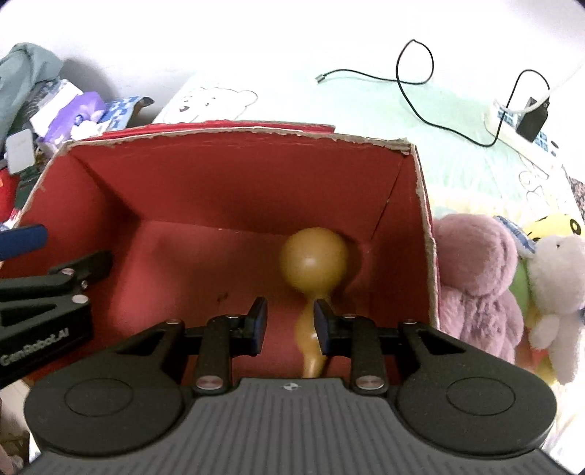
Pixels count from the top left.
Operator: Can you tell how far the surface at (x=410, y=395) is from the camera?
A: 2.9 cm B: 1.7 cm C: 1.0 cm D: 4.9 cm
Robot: D
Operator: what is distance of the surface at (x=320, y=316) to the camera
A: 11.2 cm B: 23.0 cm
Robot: A
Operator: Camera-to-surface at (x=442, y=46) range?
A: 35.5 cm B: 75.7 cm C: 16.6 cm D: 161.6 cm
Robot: A
